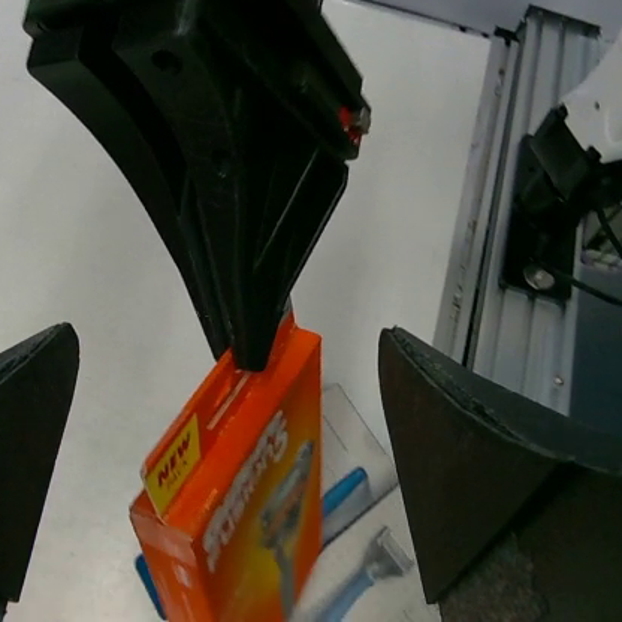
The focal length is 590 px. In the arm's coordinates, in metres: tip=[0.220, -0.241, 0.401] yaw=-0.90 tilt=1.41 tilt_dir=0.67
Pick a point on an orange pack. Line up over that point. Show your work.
Orange pack: at (228, 516)
Where the gripper would land: (234, 407)
Gap right in the image ≈ -0.002 m
Gap up in the image ≈ -0.033 m
Image right, in the arm's axes = (cos(yaw), sin(yaw)) = (cos(-0.90), sin(-0.90)) = (0.622, -0.783)
Image up, in the arm's axes = (-sin(yaw), cos(yaw)) = (0.783, 0.622)
Move = gap right × image right + gap up × image up = -0.002 × (0.622, -0.783) + (-0.033) × (0.783, 0.622) = (-0.027, -0.019) m
New position = tip + move = (0.220, -0.241) + (-0.027, -0.019) = (0.193, -0.260) m
Length of the move = √((-0.027)² + (-0.019)²) = 0.033 m
Lined up before moving (within 0.02 m)? 0.033 ≥ 0.02, so no
